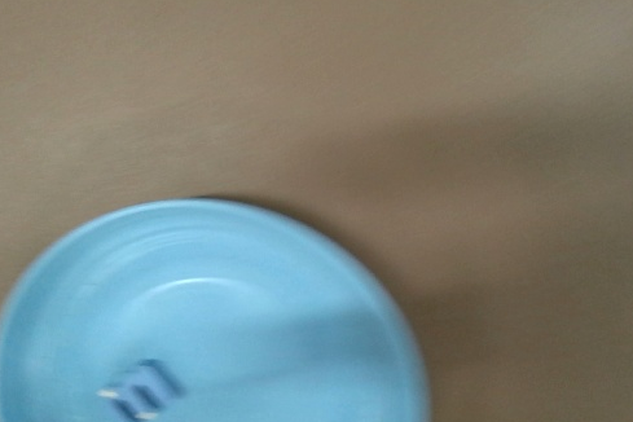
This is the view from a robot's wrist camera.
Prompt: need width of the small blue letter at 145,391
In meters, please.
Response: 0.031

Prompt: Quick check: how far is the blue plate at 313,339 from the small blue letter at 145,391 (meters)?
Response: 0.085

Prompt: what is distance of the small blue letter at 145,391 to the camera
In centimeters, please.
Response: 24.2

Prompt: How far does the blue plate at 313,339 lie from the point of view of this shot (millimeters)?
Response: 239

